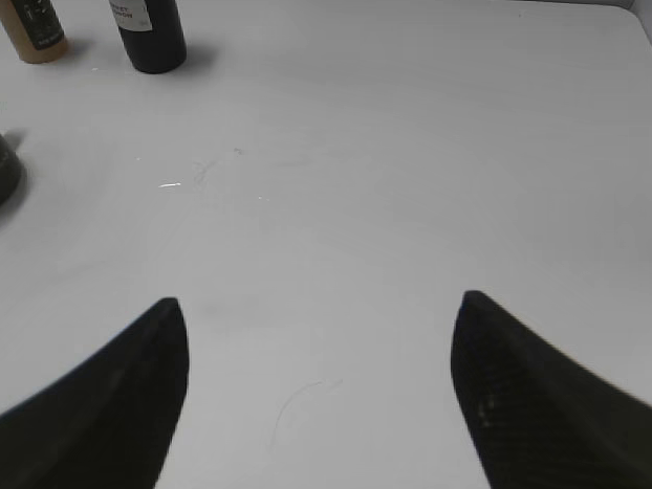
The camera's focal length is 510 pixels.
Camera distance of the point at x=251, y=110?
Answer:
The depth is 48.6 centimetres.
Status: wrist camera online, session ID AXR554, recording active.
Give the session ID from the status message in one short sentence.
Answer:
The session ID is AXR554.
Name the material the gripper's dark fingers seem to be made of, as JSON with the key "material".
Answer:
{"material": "plastic or rubber"}
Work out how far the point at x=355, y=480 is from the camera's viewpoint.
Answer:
29.4 centimetres or so.
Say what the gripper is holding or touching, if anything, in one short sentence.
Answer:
The gripper isn't holding anything.
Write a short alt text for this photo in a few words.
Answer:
Open gripper above a mostly bare, pale surface
